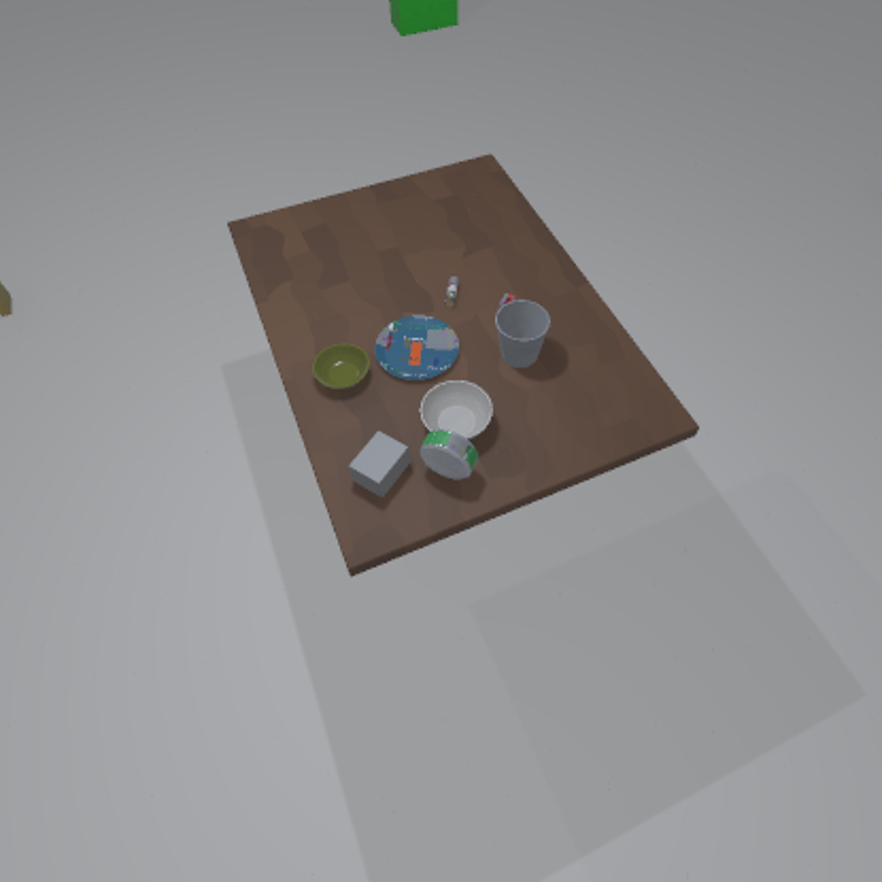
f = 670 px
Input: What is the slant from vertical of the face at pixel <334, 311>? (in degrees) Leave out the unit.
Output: 90
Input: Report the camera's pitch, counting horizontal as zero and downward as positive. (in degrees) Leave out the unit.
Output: 58
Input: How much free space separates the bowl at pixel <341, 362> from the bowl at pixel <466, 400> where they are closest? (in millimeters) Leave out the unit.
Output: 114
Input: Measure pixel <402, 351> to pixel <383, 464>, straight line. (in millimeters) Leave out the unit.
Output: 258
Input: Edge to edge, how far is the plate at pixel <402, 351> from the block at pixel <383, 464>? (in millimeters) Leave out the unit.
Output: 130
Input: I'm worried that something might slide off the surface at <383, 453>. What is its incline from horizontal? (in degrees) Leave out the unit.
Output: 1
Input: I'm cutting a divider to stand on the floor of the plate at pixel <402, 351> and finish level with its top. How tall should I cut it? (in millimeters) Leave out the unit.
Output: 9
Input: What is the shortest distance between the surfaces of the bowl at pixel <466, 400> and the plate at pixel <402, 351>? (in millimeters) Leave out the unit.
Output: 45
